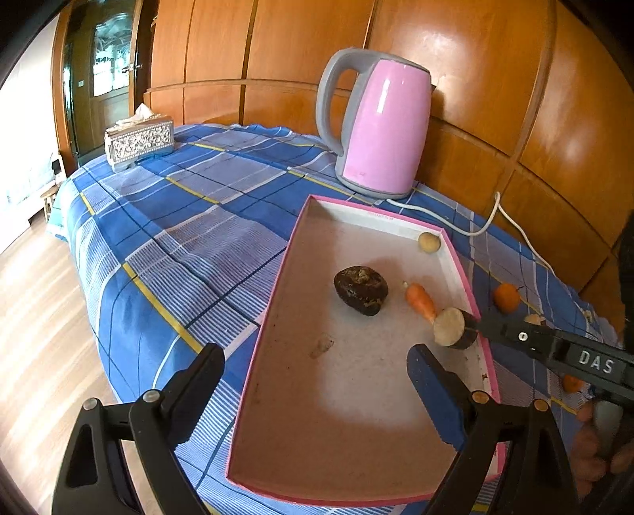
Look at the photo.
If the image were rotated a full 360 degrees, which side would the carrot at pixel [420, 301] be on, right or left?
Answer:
right
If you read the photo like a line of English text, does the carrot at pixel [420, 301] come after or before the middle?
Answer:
after
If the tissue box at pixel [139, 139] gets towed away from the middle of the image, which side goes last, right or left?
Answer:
right
